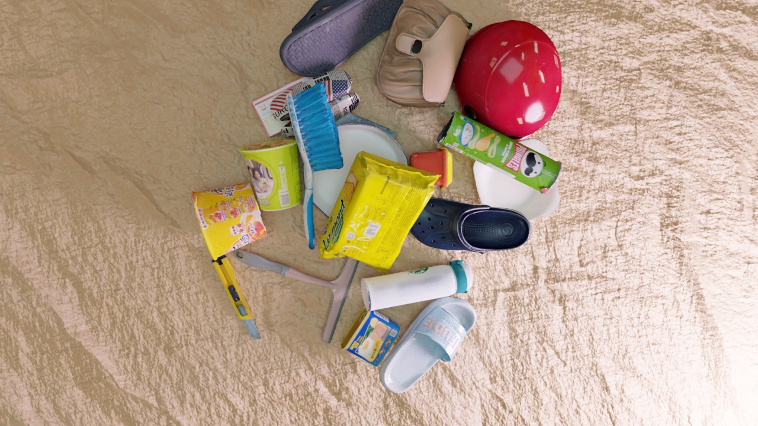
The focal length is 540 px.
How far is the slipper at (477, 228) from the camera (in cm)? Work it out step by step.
Opposite edges: (416, 220), (528, 237)
Real size across the view ~ 22.3 cm
Size in the image = sqrt((528 - 416)**2 + (237 - 220)**2) = 113 px
Distance = focal length * real size / size in the image = 540 * 22.3 / 113 = 106.6 cm
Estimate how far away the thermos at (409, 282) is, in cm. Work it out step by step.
Opposite edges: (361, 296), (472, 274)
Real size across the view ~ 22.8 cm
Size in the image = sqrt((472 - 361)**2 + (296 - 274)**2) = 113 px
Distance = focal length * real size / size in the image = 540 * 22.8 / 113 = 109.0 cm
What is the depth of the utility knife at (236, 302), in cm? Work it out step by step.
Opposite edges: (218, 257), (258, 339)
Real size across the view ~ 18.4 cm
Size in the image = sqrt((258 - 218)**2 + (339 - 257)**2) = 91 px
Distance = focal length * real size / size in the image = 540 * 18.4 / 91 = 109.2 cm
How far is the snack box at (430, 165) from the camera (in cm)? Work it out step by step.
Opposite edges: (409, 164), (452, 164)
Real size across the view ~ 8.5 cm
Size in the image = 452 - 409 = 43 px
Distance = focal length * real size / size in the image = 540 * 8.5 / 43 = 106.7 cm
